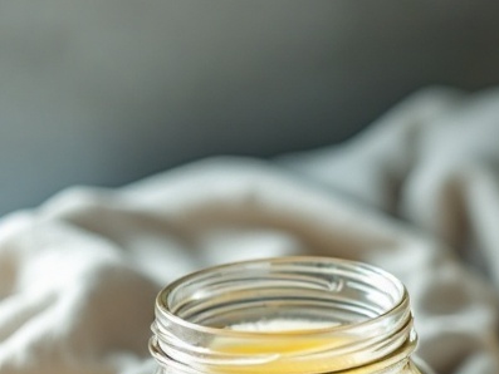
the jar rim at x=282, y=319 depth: 69.0 centimeters
